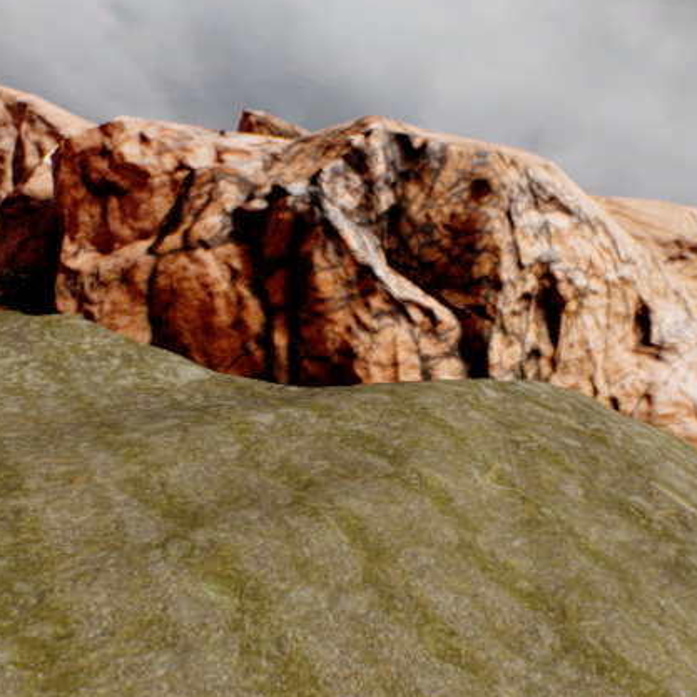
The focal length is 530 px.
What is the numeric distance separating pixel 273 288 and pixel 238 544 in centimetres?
1565

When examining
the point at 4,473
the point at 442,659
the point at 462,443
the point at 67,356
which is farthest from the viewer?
the point at 67,356

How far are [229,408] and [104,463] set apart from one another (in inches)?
227

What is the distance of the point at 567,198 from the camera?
90.4ft

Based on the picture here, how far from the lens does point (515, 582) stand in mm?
11983

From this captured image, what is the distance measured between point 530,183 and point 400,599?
73.5 feet

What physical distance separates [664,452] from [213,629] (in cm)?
1977

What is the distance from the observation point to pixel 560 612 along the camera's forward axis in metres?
11.2

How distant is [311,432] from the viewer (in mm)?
17330

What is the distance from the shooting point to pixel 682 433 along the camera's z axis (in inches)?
1142

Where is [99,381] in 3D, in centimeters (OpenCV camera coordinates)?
(-1018, 146, 2220)

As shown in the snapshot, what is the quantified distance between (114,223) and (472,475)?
23358 millimetres

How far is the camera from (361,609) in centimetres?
998

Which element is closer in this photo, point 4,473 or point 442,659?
point 442,659

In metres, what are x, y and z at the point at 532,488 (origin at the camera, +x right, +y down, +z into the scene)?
(5.75, 4.42, 16.20)

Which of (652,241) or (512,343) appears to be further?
(652,241)

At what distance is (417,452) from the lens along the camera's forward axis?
16.4m

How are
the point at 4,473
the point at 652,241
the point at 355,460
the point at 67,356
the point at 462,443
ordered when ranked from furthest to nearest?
the point at 652,241 → the point at 67,356 → the point at 462,443 → the point at 355,460 → the point at 4,473

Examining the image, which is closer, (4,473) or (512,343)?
(4,473)

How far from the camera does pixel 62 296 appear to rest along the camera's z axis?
2745 cm

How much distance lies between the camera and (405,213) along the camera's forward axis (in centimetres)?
2678

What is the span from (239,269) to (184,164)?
25.7 ft

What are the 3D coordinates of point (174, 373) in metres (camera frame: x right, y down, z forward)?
(-7.84, 1.23, 24.46)
